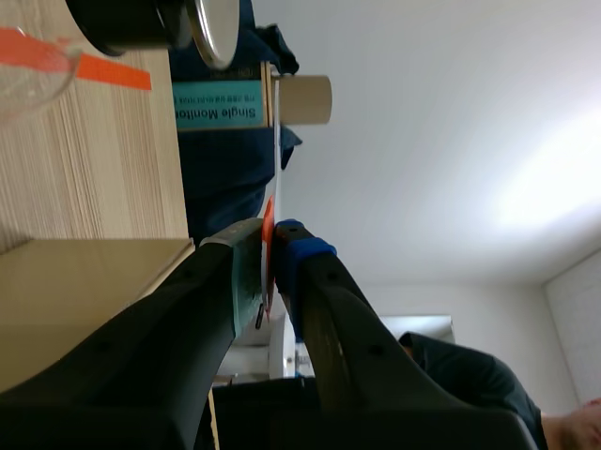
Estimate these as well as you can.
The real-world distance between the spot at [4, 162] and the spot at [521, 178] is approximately 162.3 centimeters.
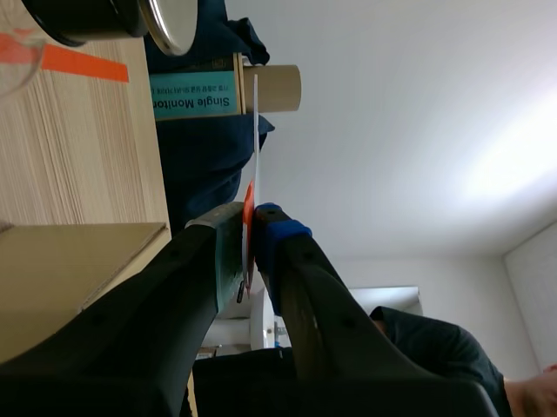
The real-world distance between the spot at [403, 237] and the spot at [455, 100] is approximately 121.5 centimeters.
